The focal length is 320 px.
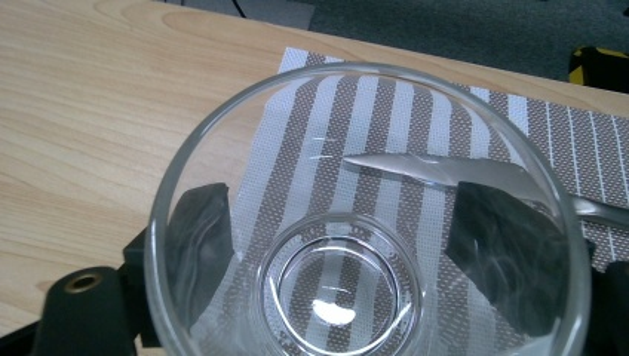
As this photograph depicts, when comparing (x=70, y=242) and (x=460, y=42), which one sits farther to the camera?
(x=460, y=42)

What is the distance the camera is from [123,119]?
0.179 metres

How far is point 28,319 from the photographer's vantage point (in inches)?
5.40

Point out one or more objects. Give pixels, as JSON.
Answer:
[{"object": "knife", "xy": [459, 174]}]

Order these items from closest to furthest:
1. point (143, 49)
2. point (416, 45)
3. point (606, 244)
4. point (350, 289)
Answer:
point (350, 289), point (606, 244), point (143, 49), point (416, 45)

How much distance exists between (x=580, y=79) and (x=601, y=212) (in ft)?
4.052

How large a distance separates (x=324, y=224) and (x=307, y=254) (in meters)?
0.017

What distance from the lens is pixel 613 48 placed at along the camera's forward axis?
1.165 meters

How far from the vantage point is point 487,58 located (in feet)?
3.664

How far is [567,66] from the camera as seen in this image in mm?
1122

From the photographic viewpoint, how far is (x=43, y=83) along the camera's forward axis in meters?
0.188

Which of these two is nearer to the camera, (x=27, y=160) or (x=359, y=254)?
(x=359, y=254)

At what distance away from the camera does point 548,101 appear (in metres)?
0.194

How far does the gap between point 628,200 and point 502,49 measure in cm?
118.6

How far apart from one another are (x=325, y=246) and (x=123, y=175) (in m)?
0.110

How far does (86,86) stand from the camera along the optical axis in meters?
0.188

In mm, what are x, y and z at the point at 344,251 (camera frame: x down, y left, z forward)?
(33, -14, 146)

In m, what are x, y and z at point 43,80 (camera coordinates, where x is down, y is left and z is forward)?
(-0.057, 0.159, 0.189)
